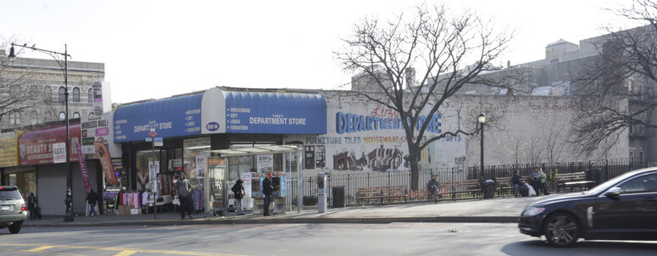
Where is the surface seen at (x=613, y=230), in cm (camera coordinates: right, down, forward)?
(492, 177, 1129)

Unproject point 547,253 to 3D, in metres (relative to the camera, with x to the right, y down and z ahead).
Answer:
(3.70, 2.13, 11.00)

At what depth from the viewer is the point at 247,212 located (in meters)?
26.5

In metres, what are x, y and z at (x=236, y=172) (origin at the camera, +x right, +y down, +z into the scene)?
(-3.95, 1.90, 27.18)

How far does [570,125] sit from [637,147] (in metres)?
15.7

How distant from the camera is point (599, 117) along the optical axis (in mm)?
37850

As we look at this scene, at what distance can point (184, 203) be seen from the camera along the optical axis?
2543 cm

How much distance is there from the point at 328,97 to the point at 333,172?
3.78 m

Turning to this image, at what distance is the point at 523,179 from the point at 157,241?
20472 mm

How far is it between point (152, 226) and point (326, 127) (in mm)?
10658

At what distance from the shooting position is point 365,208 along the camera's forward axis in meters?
26.3

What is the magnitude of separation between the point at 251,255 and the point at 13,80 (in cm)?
2958

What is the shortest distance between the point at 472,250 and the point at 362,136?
21.1 m

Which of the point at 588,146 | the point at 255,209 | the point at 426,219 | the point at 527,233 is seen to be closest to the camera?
the point at 527,233

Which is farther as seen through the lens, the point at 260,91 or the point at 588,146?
the point at 588,146

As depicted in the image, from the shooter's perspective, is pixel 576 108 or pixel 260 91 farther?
pixel 576 108

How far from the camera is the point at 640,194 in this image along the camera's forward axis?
11.2 m

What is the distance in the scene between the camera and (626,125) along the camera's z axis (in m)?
36.8

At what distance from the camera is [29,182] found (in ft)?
141

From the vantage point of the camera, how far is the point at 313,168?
3162 centimetres

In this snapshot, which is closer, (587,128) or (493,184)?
(493,184)

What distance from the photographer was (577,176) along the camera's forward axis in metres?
32.6

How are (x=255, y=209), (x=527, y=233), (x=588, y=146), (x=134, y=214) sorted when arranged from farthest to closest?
(x=588, y=146)
(x=134, y=214)
(x=255, y=209)
(x=527, y=233)
